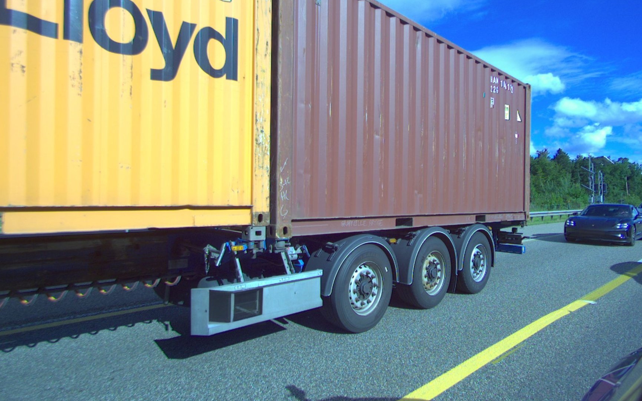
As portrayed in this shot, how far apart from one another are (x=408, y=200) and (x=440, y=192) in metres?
0.75

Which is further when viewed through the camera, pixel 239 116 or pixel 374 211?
pixel 374 211

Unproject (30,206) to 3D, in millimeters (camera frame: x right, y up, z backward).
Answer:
(-1738, -36, -2178)

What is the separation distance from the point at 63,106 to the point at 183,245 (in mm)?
1820

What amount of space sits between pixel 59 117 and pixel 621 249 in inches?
558

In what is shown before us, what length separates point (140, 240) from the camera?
3.49 meters

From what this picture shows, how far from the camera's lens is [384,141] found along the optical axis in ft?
14.1

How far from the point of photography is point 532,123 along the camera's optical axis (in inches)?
286

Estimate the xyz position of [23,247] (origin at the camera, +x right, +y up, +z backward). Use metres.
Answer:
(-2.38, -0.36, -2.91)

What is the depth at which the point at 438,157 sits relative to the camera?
5133 millimetres

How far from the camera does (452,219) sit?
5412 millimetres

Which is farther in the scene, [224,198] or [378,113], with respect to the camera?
[378,113]

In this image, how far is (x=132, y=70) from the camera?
250cm

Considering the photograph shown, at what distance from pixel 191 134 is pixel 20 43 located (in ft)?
3.65

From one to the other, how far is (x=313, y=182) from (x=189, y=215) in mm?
1264

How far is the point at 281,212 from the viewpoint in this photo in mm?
3384

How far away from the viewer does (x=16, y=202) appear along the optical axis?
211 centimetres

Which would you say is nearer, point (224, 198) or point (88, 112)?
point (88, 112)

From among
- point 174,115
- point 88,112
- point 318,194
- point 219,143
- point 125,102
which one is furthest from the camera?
point 318,194

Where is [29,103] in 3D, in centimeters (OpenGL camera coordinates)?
(-172, 55, -214)

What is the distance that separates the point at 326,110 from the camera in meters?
3.72

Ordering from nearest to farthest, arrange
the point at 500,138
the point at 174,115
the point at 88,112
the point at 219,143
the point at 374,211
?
the point at 88,112
the point at 174,115
the point at 219,143
the point at 374,211
the point at 500,138

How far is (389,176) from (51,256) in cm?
344
